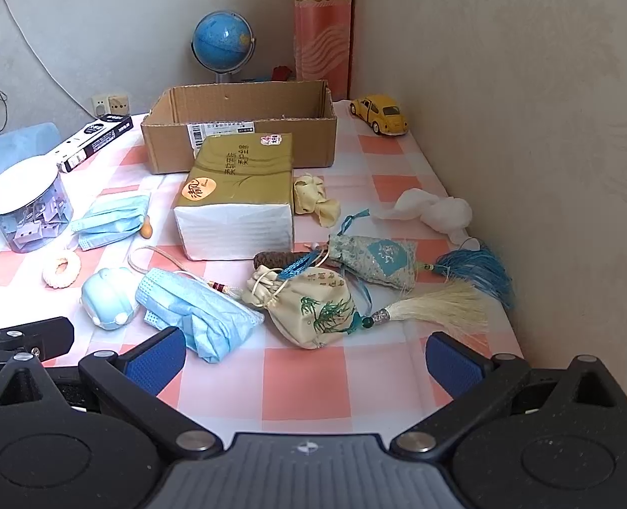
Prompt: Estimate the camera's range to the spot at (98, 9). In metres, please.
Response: Roughly 1.013 m

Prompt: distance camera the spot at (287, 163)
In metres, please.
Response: Roughly 0.328 m

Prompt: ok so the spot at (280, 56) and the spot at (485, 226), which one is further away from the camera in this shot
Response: The spot at (280, 56)

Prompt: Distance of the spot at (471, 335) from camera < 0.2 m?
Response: Nope

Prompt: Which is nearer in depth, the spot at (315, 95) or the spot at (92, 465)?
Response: The spot at (92, 465)

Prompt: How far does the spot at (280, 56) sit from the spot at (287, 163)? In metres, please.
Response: Roughly 1.144 m

